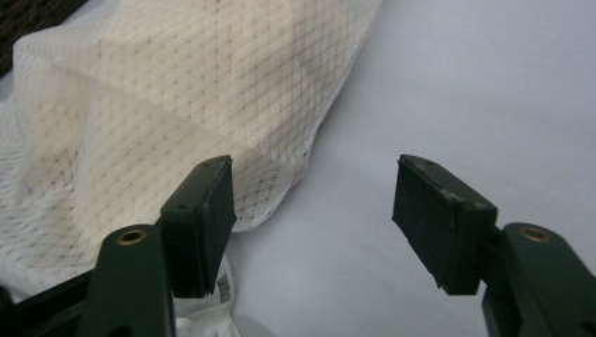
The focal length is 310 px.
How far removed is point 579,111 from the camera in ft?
0.53

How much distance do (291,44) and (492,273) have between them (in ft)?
0.40

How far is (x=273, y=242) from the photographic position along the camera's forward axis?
16.9 cm

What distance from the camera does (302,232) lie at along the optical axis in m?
0.17

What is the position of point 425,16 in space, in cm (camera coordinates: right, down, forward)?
(9.2, -10.9, 21.6)

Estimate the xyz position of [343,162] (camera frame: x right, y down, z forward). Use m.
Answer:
(0.028, -0.004, 0.181)

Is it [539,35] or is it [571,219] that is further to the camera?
[539,35]

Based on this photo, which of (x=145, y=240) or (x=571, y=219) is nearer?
(x=145, y=240)

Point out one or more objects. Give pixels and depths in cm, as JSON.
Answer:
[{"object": "bag", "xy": [176, 120], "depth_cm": 14.4}]

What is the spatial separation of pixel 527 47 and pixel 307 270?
188 millimetres

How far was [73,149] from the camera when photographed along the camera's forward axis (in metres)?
0.17

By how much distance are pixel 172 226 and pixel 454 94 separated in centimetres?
17.7

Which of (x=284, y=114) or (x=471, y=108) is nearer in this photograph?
(x=284, y=114)

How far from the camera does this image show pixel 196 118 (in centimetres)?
14.4

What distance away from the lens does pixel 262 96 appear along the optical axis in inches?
5.75

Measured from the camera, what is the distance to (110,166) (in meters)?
0.15

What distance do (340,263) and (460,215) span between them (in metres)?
0.09

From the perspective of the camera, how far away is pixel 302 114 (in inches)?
6.23
